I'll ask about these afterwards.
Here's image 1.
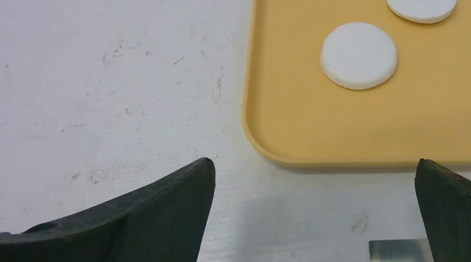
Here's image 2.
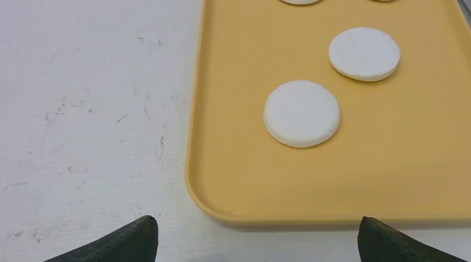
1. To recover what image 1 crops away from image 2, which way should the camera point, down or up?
Up.
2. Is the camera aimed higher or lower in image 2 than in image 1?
Higher.
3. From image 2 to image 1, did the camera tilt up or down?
Down.
